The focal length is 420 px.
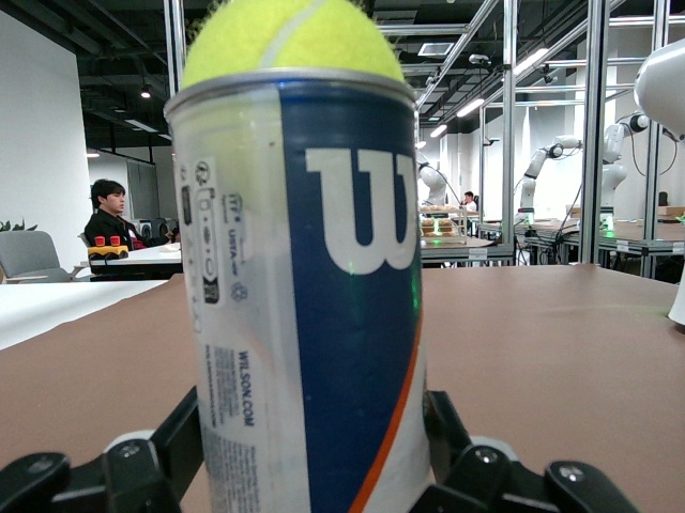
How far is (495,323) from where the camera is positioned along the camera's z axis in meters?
0.636

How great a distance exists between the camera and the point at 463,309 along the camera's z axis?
28.87 inches

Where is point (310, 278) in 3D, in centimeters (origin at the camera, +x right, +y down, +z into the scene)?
(-0.8, 0.4, 9.8)

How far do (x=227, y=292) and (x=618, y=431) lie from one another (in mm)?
358

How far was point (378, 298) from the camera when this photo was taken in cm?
10.3

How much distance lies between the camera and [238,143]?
0.094m

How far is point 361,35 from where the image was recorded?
0.104 meters

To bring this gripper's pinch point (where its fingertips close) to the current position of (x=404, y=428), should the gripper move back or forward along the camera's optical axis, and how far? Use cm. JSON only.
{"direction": "back", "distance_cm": 5.4}

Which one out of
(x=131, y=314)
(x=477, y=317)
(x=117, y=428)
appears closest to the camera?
(x=117, y=428)

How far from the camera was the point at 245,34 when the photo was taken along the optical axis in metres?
0.098

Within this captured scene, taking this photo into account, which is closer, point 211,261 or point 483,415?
point 211,261

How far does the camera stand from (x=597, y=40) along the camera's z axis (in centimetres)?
117.6

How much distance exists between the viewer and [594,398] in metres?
0.384

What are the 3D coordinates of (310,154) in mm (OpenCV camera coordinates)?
(-8, -24, 93)

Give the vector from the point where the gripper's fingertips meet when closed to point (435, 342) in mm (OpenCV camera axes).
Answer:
(131, 48, 396)

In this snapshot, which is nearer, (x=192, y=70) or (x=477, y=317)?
(x=192, y=70)

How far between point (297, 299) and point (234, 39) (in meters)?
0.064

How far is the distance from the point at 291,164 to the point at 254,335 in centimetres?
4.1

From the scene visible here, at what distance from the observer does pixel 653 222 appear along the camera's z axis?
1.890 meters

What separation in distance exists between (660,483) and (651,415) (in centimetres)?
10.2

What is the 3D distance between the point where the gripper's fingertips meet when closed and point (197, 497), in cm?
16.4

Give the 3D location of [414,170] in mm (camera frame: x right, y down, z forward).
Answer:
(19, -25, 113)

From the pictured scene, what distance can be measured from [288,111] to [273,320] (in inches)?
1.88

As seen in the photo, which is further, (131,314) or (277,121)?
(131,314)

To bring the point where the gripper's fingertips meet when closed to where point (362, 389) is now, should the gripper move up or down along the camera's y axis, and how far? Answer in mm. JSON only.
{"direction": "up", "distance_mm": 31}

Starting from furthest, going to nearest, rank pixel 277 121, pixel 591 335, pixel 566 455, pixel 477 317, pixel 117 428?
pixel 477 317 > pixel 591 335 > pixel 117 428 > pixel 566 455 > pixel 277 121
